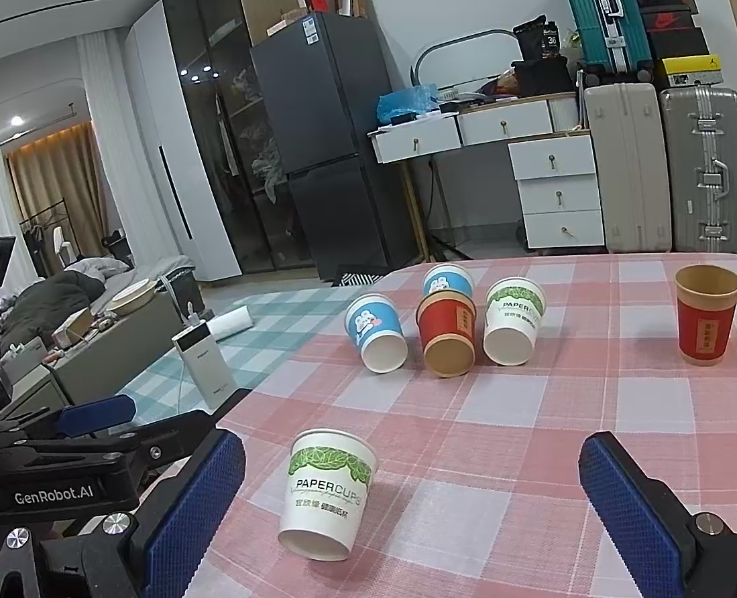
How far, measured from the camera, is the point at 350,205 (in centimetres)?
214.2

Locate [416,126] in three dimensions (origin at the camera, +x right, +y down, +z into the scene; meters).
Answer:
(0.201, -0.784, 1.747)

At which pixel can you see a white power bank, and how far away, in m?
(198, 361), 0.698 m

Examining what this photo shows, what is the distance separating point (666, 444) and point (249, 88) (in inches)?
106.60

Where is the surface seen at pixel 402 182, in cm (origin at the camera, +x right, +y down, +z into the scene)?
(18.0, -64.6, 221.3)

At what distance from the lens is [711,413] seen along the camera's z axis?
0.26 metres

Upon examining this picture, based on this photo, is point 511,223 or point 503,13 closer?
point 503,13

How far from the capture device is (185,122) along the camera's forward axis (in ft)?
8.56

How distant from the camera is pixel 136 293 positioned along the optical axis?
1.13 m

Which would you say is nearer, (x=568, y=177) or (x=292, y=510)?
(x=292, y=510)

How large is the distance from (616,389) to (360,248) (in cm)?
195.8

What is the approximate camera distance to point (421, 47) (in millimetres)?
1999

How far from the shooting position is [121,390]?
95.6 cm

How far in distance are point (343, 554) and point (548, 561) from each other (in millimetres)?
140

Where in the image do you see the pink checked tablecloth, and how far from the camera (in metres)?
[558,450], 0.299 metres

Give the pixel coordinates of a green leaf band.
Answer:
(330,463)

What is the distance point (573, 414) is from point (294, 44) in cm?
217.5

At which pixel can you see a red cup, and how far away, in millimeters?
[705,314], 287 millimeters

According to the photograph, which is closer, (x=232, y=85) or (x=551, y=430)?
(x=551, y=430)

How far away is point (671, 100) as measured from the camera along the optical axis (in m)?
1.11

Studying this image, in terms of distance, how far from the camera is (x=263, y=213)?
2.68 m
